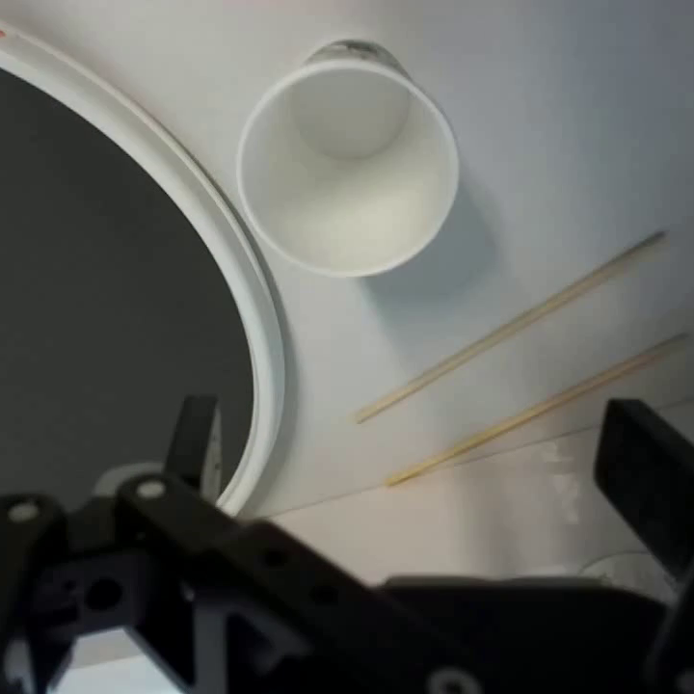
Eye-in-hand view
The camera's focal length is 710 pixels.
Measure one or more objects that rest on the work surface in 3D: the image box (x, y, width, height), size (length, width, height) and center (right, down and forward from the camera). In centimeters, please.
- white paper cup: [237, 41, 222, 236], [8.7, 8.4, 11.0], [0.0, -9.8, 33.2] cm

